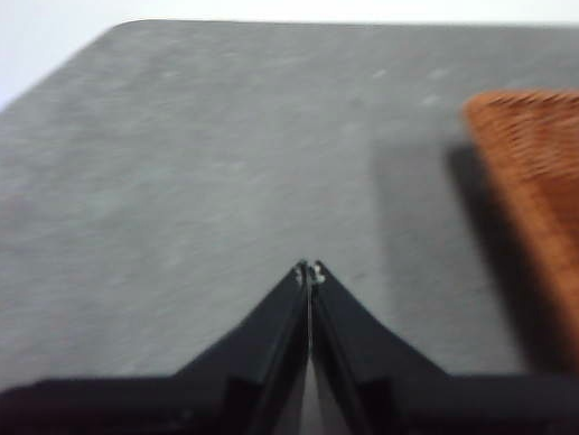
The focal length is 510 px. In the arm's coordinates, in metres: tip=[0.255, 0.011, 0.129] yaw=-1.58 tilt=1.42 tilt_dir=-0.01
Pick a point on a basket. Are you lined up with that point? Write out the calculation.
Basket: pixel (553, 186)
Where the gripper would land if it went straight down: below the picture
Error right in the picture ≈ 0.179 m
Error up in the picture ≈ 0.216 m
Picture right, in the arm's axes = (cos(yaw), sin(yaw)) = (cos(-1.58), sin(-1.58)) = (-0.009, -1.000)
Picture up, in the arm's axes = (-sin(yaw), cos(yaw)) = (1.000, -0.009)
Move = error right × picture right + error up × picture up = 0.179 × (-0.009, -1.000) + 0.216 × (1.000, -0.009) = (0.214, -0.181) m
Goal = tip + move = (0.255, 0.011) + (0.214, -0.181) = (0.469, -0.170) m
Length of the move = √(0.214² + (-0.181)²) = 0.280 m
Lined up (within 0.02 m)? 0.280 ≥ 0.02, so no
